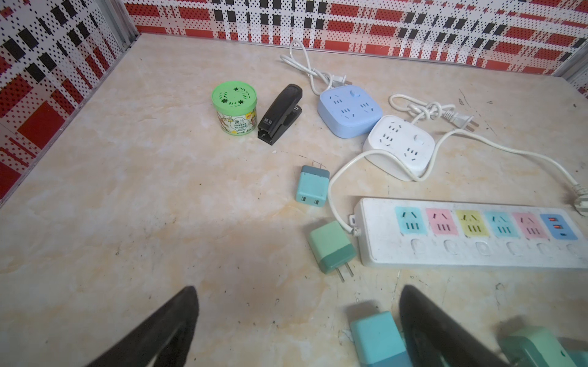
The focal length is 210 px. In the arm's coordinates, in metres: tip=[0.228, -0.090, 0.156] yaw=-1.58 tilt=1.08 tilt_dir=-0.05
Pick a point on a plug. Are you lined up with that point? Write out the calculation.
Plug: pixel (333, 250)
Spot straight below the gripper: (284, 321)
Offset right in the picture ≈ 0.052 m
Offset up in the picture ≈ 0.062 m
Picture right, in the arm's axes = (cos(yaw), sin(yaw)) = (cos(-1.58), sin(-1.58)) = (-0.009, -1.000)
Picture up, in the arm's axes = (-sin(yaw), cos(yaw)) = (1.000, -0.009)
Move = offset right × picture right + offset up × picture up = 0.052 × (-0.009, -1.000) + 0.062 × (1.000, -0.009) = (0.062, -0.053) m
Target = tip + move = (0.228, -0.090) + (0.062, -0.053) = (0.290, -0.143) m
Distance to move = √(0.062² + (-0.053)²) = 0.082 m
Lined up (within 0.02 m)? 0.082 ≥ 0.02, so no
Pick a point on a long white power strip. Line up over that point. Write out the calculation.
Long white power strip: pixel (411, 232)
Spot straight below the gripper: (284, 321)
Offset right in the picture ≈ 0.150 m
Offset up in the picture ≈ 0.084 m
Picture right, in the arm's axes = (cos(yaw), sin(yaw)) = (cos(-1.58), sin(-1.58)) = (-0.009, -1.000)
Picture up, in the arm's axes = (-sin(yaw), cos(yaw)) = (1.000, -0.009)
Move = offset right × picture right + offset up × picture up = 0.150 × (-0.009, -1.000) + 0.084 × (1.000, -0.009) = (0.083, -0.151) m
Target = tip + move = (0.228, -0.090) + (0.083, -0.151) = (0.311, -0.241) m
Distance to move = √(0.083² + (-0.151)²) = 0.172 m
Lined up already (within 0.02 m)? 0.172 ≥ 0.02, so no
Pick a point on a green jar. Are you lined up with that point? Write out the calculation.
Green jar: pixel (233, 94)
Spot straight below the gripper: (284, 321)
Offset right in the picture ≈ -0.092 m
Offset up in the picture ≈ 0.277 m
Picture right, in the arm's axes = (cos(yaw), sin(yaw)) = (cos(-1.58), sin(-1.58)) = (-0.009, -1.000)
Picture up, in the arm's axes = (-sin(yaw), cos(yaw)) = (1.000, -0.009)
Move = offset right × picture right + offset up × picture up = -0.092 × (-0.009, -1.000) + 0.277 × (1.000, -0.009) = (0.278, 0.090) m
Target = tip + move = (0.228, -0.090) + (0.278, 0.090) = (0.506, 0.000) m
Distance to move = √(0.278² + 0.090²) = 0.292 m
Lined up (within 0.02 m)? 0.292 ≥ 0.02, so no
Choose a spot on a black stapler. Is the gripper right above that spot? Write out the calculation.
Black stapler: pixel (284, 111)
Spot straight below the gripper: (284, 321)
Offset right in the picture ≈ -0.010 m
Offset up in the picture ≈ 0.262 m
Picture right, in the arm's axes = (cos(yaw), sin(yaw)) = (cos(-1.58), sin(-1.58)) = (-0.009, -1.000)
Picture up, in the arm's axes = (-sin(yaw), cos(yaw)) = (1.000, -0.009)
Move = offset right × picture right + offset up × picture up = -0.010 × (-0.009, -1.000) + 0.262 × (1.000, -0.009) = (0.262, 0.008) m
Target = tip + move = (0.228, -0.090) + (0.262, 0.008) = (0.490, -0.082) m
Distance to move = √(0.262² + 0.008²) = 0.262 m
Lined up (within 0.02 m)? 0.262 ≥ 0.02, so no
